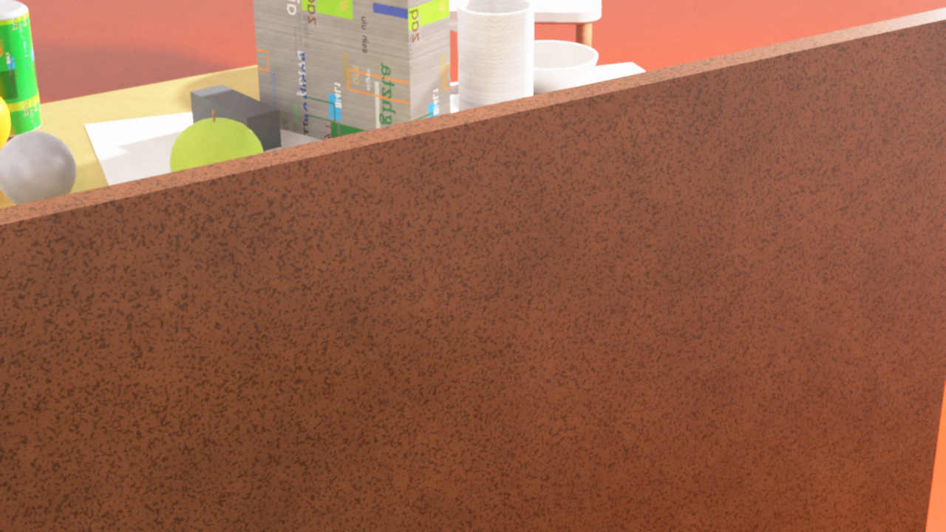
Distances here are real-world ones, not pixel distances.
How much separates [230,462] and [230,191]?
15.3 centimetres

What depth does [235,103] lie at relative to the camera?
4.871 ft

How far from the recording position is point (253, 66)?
1.722 meters

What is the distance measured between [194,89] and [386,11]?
0.335 metres

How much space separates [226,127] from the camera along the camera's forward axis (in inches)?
51.79

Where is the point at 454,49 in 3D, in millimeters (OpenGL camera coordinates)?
(-48, 576, -4179)

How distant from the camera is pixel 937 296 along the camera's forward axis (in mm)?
1131

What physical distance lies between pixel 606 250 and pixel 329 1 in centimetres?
58.8

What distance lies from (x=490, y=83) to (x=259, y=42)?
22.5 centimetres

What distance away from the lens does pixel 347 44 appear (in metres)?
1.439

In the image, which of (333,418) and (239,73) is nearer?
(333,418)

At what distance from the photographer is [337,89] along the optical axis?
4.808 feet

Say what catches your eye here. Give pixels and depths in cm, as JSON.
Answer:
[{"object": "bowl", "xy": [559, 59], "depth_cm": 167.4}, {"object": "ball", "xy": [36, 168], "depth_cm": 130.4}]

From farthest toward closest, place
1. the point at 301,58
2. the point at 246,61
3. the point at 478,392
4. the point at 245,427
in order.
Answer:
the point at 246,61 > the point at 301,58 > the point at 478,392 > the point at 245,427

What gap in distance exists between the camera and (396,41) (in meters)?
1.402

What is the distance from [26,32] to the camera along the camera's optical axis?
4.881ft

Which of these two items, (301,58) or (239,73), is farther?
(239,73)

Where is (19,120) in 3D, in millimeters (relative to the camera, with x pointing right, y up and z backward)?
(-433, 139, -1503)
